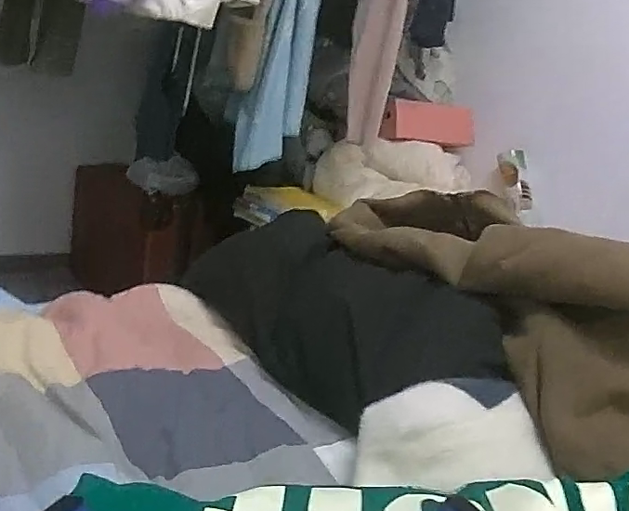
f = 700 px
Query: Tell me how far it is between the spot at x=307, y=181 and the spot at x=268, y=42. In m, please.
Result: 0.67
Query: How far off is the spot at x=307, y=181 from whoever took this picture in m?
Result: 2.39
Query: Straight-line distance, the spot at x=417, y=366 to the spot at x=32, y=195 in m?
Result: 2.31
Query: From where the camera sits, does the spot at x=201, y=461 lie nearer than the spot at x=32, y=195? (Y/N)
Result: Y
Query: what is distance between the spot at x=106, y=97 and the spot at x=78, y=21
In m, please.
Result: 0.71
